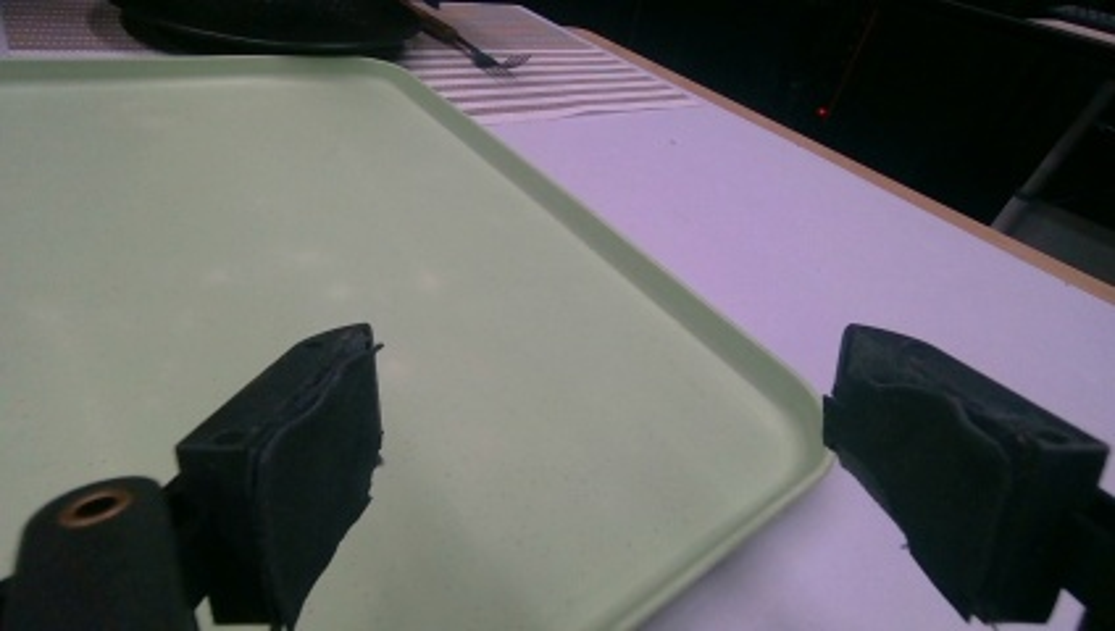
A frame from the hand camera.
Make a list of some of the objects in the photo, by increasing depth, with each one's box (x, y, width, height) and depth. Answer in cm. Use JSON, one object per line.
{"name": "light green tray", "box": [0, 58, 828, 573], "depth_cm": 17.6}
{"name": "striped cloth placemat", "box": [0, 0, 700, 124], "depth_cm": 48.2}
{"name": "metal fork", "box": [405, 0, 126, 76], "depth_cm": 50.4}

